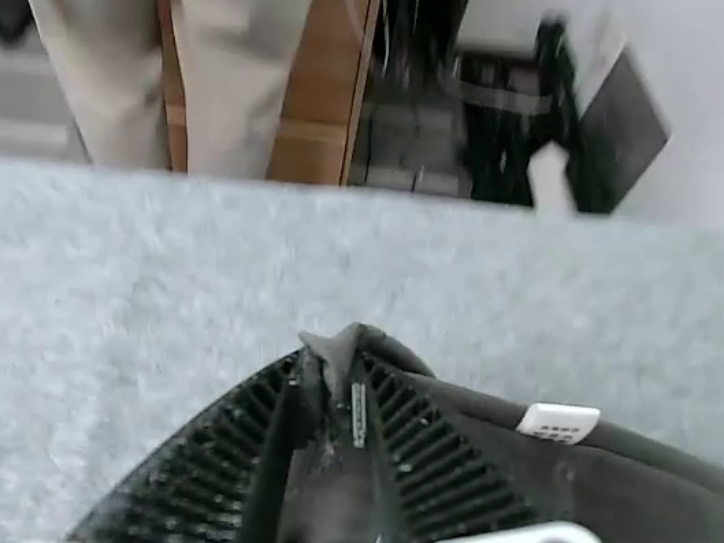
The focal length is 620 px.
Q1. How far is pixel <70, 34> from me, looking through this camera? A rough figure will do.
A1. about 29 in

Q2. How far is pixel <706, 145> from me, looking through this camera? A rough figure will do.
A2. about 36 in

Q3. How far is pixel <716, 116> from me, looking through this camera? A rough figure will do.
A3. about 35 in

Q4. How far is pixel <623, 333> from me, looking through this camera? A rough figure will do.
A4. about 19 in

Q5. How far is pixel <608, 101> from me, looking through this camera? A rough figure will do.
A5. about 44 in

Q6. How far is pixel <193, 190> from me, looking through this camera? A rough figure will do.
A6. about 21 in

